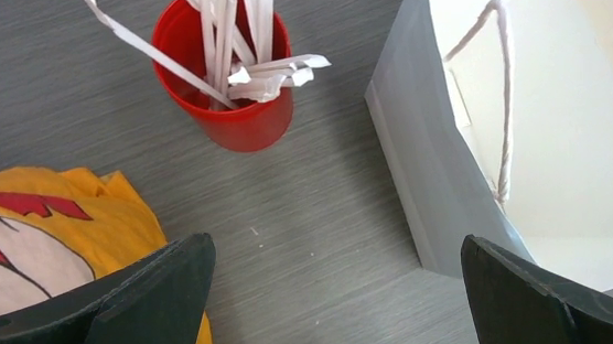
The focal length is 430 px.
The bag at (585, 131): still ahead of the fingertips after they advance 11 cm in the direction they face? Yes
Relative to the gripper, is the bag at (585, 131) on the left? No
